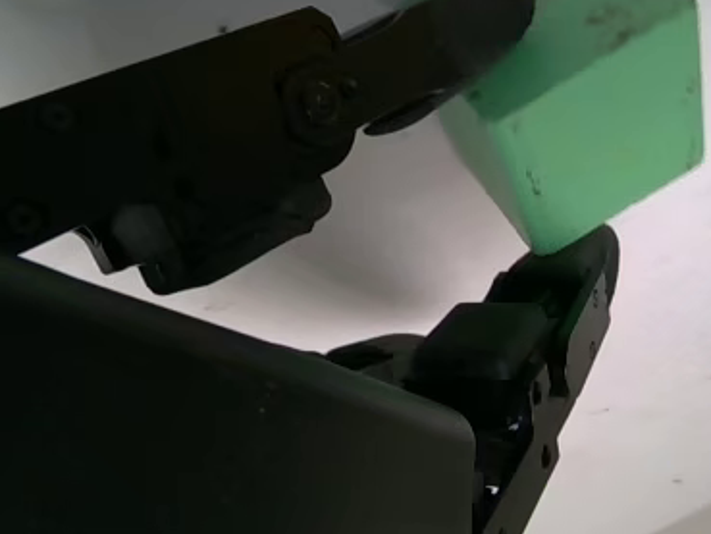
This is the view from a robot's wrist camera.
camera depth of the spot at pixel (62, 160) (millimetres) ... 79
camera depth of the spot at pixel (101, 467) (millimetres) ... 60
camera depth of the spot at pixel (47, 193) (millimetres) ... 78
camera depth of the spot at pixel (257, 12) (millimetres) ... 169
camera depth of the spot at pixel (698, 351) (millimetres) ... 379
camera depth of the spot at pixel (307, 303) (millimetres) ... 254
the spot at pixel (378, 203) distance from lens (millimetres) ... 228
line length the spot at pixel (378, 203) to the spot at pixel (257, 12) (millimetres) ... 76
